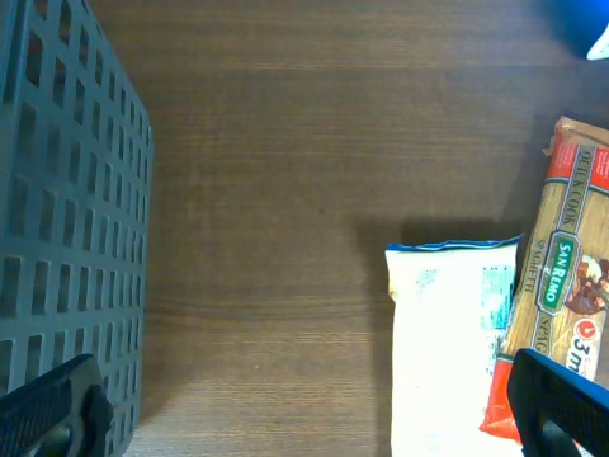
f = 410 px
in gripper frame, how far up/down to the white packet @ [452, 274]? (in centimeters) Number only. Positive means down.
13.4
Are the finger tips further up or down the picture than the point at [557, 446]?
up
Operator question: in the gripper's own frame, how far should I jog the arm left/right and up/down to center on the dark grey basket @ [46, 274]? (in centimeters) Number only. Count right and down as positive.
[-13.8, 4.3]
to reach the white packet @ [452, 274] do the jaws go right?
yes
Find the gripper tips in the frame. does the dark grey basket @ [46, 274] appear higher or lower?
higher
